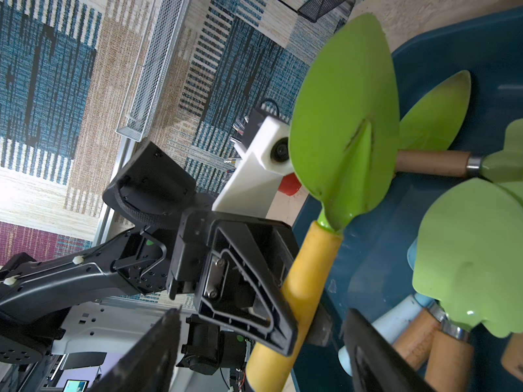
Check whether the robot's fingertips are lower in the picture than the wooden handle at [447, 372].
Nope

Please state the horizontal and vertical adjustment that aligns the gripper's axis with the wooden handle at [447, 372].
13.6 centimetres right and 9.4 centimetres down

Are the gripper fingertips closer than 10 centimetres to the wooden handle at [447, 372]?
Nope

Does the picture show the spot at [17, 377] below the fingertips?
Yep

